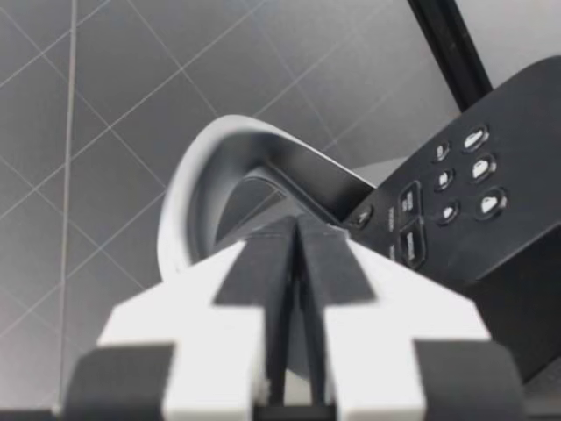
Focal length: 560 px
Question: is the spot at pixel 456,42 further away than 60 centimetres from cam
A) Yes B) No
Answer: B) No

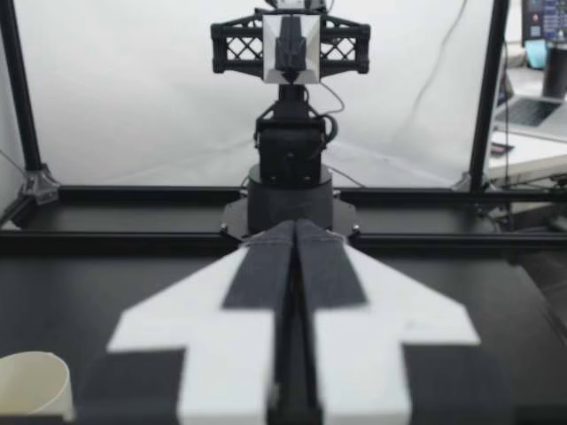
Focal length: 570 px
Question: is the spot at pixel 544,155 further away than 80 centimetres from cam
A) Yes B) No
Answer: A) Yes

